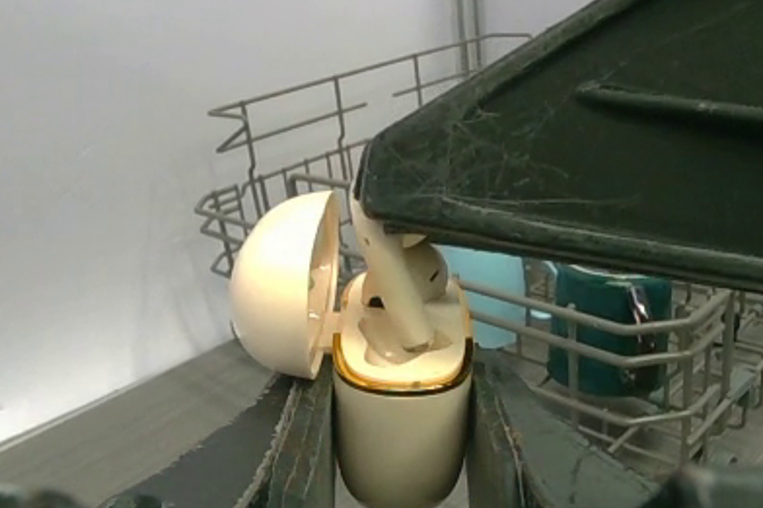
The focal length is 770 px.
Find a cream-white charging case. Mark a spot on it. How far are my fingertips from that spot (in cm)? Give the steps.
Where the fingertips would meet: at (403, 362), depth ~ 14.9 cm
Cream-white charging case: at (403, 401), depth ~ 11.3 cm
Ahead = object depth - fingertip depth = 11.3 - 14.9 = -3.6 cm
Right of the fingertips ~ 0.1 cm
Down from the fingertips ~ 0.1 cm
Straight-line distance = sqrt(ahead**2 + right**2 + down**2) = sqrt((-3.6)**2 + 0.1**2 + 0.1**2) = 3.6 cm
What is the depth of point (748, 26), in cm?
11.1
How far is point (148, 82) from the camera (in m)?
0.713
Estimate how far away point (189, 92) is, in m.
0.744
